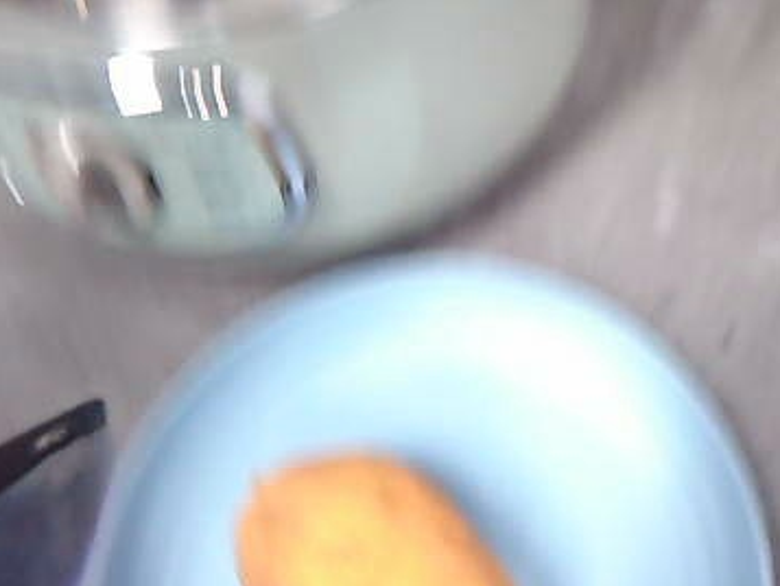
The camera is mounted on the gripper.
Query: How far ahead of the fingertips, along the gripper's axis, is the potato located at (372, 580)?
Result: about 9.4 cm
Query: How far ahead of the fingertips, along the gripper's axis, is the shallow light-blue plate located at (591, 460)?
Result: about 16.0 cm
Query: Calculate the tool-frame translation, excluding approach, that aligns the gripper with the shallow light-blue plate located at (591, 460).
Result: 4.3 cm to the right, 11.3 cm down
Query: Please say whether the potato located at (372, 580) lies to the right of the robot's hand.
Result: no
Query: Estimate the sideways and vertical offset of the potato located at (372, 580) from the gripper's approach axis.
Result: 2.3 cm to the left, 10.6 cm down
